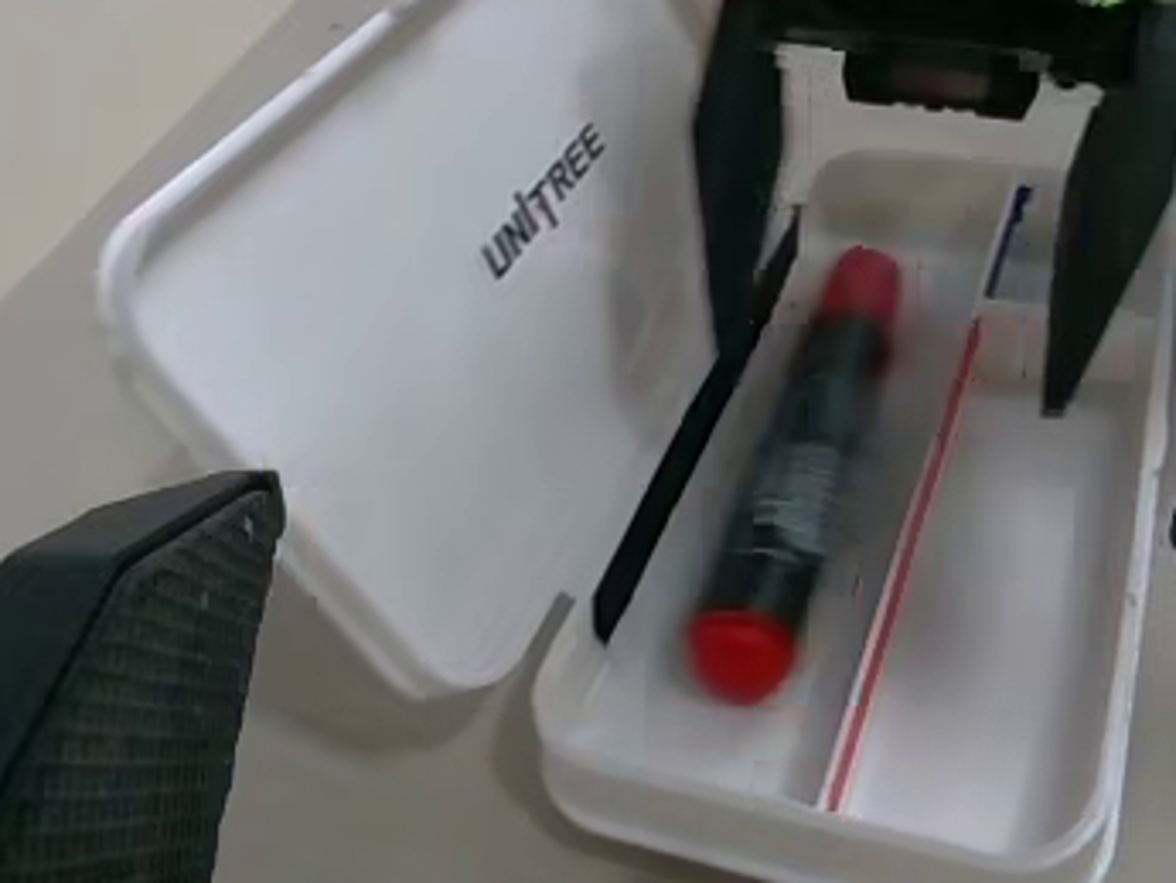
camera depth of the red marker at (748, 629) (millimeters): 221
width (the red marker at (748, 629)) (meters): 0.018
